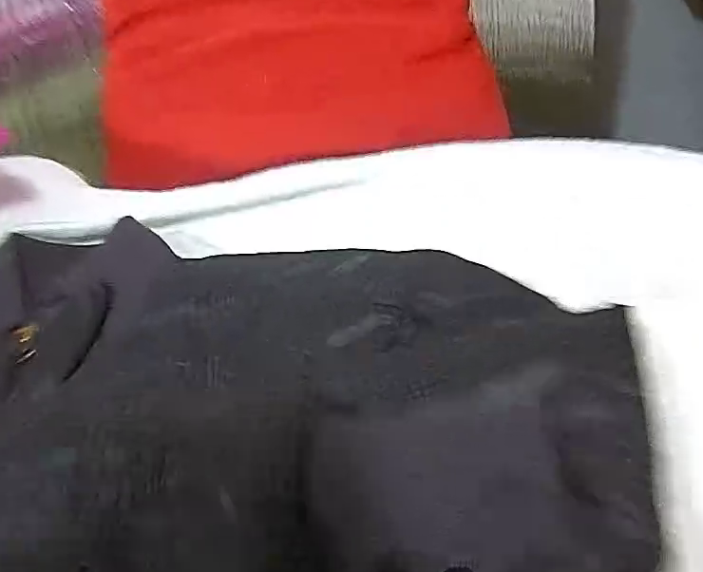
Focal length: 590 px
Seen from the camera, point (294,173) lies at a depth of 42.6 cm.
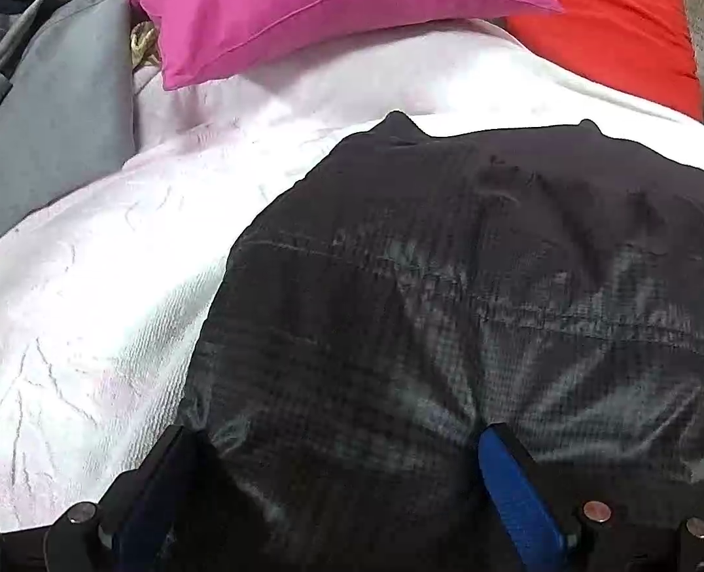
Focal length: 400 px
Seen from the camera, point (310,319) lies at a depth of 12.2 cm.
